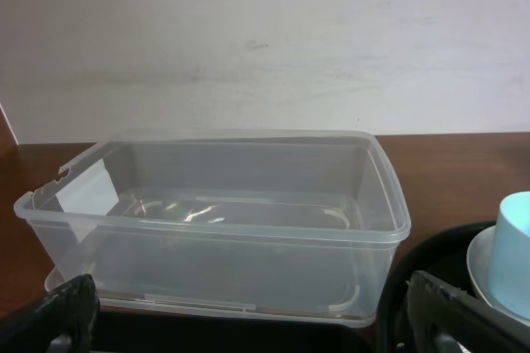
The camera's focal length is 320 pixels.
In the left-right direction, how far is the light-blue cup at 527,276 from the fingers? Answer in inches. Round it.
right 8 inches
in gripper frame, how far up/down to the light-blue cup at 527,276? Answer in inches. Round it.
down 4 inches
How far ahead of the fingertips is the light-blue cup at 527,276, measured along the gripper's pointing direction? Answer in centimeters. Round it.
11 centimeters
